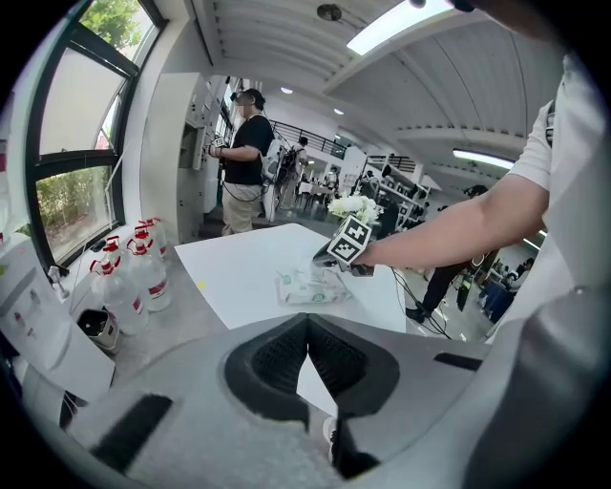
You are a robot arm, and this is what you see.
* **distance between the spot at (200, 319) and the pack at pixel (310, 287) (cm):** 103.3
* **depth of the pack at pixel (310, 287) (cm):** 36.8
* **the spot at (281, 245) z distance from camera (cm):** 62.2
